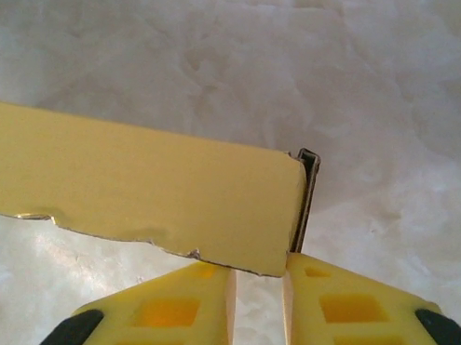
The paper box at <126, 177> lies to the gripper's left.
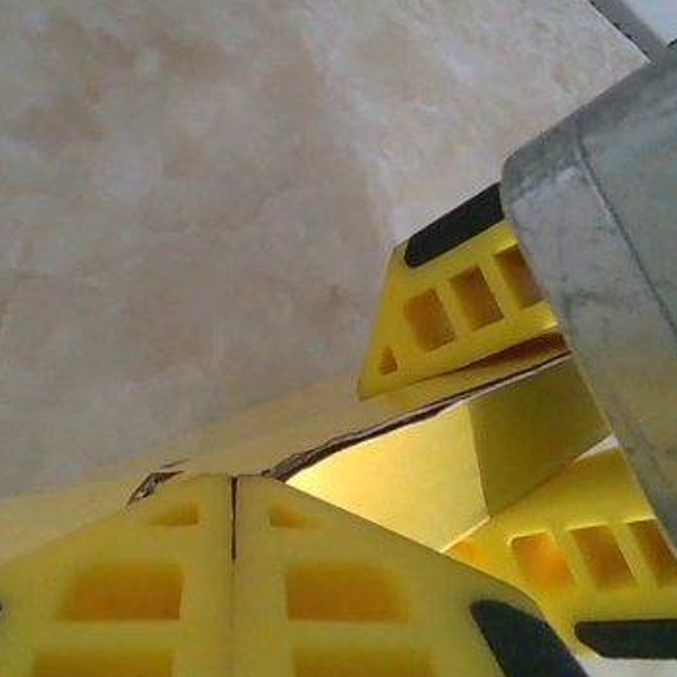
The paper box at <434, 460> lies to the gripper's right.
